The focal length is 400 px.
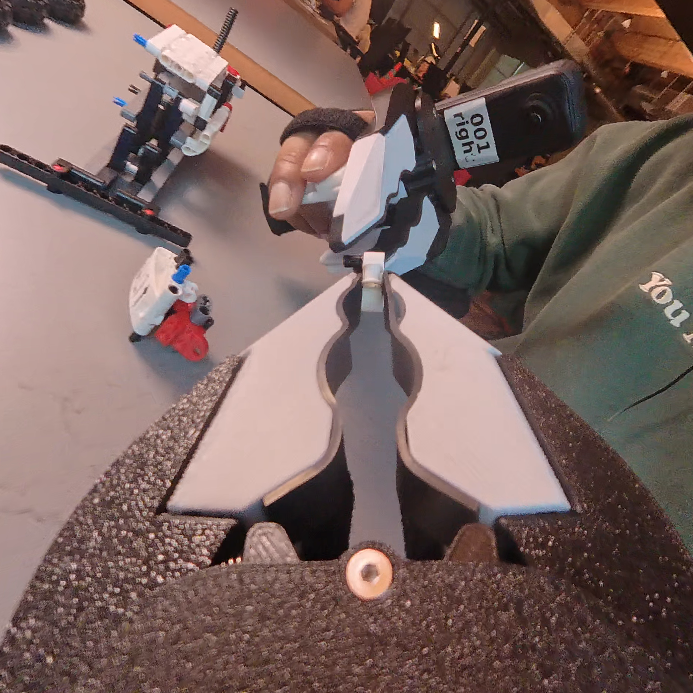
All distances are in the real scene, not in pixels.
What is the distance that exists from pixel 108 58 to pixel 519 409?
501 millimetres

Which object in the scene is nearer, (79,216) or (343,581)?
(343,581)

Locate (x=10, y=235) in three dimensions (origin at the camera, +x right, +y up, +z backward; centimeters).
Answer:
(-16.3, 5.6, -21.0)

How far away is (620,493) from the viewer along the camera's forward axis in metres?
0.064

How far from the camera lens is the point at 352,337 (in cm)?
32.0

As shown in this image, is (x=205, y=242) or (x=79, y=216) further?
(x=205, y=242)

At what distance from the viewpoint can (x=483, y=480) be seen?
0.223 ft

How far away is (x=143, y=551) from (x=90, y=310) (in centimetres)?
17.9

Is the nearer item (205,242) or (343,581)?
(343,581)

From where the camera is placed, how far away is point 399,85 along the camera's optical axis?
19.9 cm

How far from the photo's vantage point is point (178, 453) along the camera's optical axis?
77 millimetres

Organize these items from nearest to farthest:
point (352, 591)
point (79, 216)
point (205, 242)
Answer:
point (352, 591) < point (79, 216) < point (205, 242)

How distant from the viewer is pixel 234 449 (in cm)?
7.7

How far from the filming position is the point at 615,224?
35.0cm

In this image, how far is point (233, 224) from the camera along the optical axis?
329 mm

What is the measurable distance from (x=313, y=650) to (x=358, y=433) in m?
0.207

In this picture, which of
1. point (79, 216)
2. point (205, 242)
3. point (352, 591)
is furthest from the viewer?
point (205, 242)

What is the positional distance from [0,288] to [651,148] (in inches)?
18.94

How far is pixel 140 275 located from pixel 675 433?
1.029 ft

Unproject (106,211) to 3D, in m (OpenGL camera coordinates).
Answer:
(-0.142, 0.083, -0.251)

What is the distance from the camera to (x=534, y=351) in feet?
1.061

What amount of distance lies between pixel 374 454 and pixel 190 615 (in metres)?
0.204

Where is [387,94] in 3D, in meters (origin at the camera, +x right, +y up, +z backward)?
(0.021, 0.125, -0.188)
